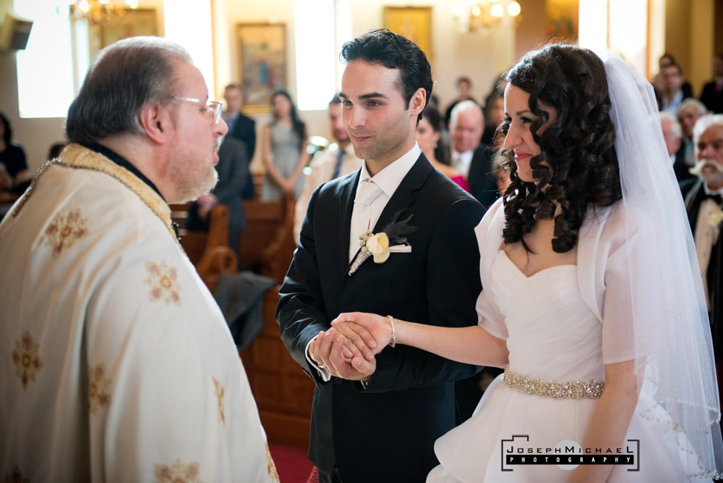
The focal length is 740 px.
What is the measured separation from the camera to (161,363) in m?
1.60

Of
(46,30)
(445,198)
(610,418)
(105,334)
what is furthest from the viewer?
(46,30)

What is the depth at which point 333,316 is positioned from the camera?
2.53m

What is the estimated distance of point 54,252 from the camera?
1.65 meters

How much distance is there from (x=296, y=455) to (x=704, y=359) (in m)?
3.57

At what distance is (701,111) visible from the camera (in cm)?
768

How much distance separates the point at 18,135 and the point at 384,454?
494 inches

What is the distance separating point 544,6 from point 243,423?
14.4 m

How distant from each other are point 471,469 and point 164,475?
90cm

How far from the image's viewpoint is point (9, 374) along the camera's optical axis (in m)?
1.70

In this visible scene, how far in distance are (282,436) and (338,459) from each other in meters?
2.94

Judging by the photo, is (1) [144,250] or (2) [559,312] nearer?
(1) [144,250]

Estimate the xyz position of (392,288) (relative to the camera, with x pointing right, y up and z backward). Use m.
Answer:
(0.10, -0.15, -2.40)

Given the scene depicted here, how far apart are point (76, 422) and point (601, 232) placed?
1382 mm

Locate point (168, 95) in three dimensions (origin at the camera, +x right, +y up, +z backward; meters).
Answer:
(-0.48, 0.36, -1.84)

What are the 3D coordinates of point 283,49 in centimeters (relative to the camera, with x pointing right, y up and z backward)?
(-157, 384, -1486)

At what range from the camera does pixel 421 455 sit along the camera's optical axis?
239cm

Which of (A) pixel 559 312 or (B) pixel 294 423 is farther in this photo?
(B) pixel 294 423

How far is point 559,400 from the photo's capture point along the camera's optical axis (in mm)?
2055

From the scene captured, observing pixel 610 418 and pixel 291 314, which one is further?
pixel 291 314

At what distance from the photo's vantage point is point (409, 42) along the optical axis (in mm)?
2533

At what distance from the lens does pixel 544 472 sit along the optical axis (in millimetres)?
2020

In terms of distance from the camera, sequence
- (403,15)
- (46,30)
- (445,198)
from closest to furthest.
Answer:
(445,198) → (46,30) → (403,15)
